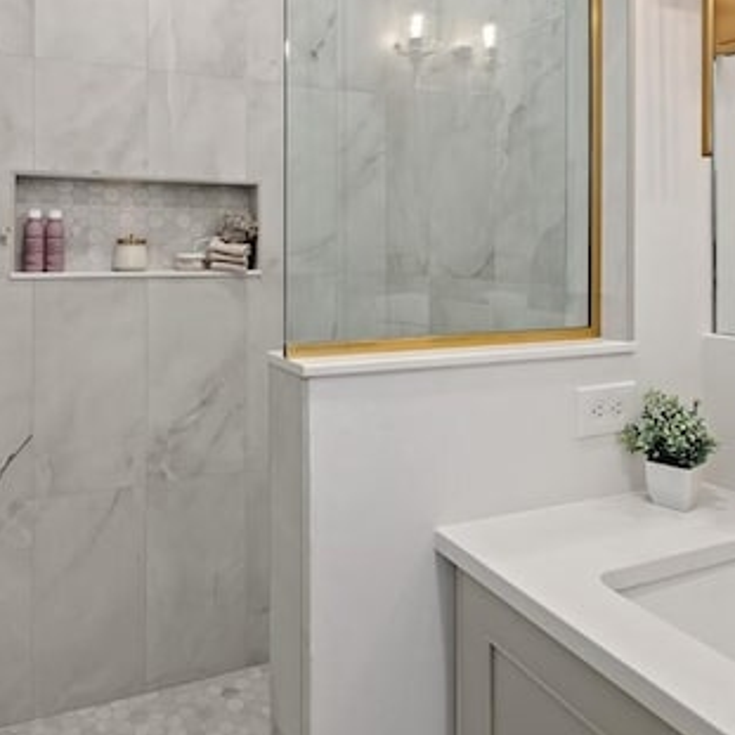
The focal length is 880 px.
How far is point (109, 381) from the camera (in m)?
1.888
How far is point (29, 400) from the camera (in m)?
1.818
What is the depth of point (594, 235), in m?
1.329
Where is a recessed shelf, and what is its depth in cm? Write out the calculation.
Pixel: (138, 275)
Opposite edges: (10, 275), (261, 275)
Size in pixels = 261 - 10 = 251 px
Real size ~ 55.1 cm
Depth = focal length * real size / size in pixels = 880 * 55.1 / 251 = 193.2 cm
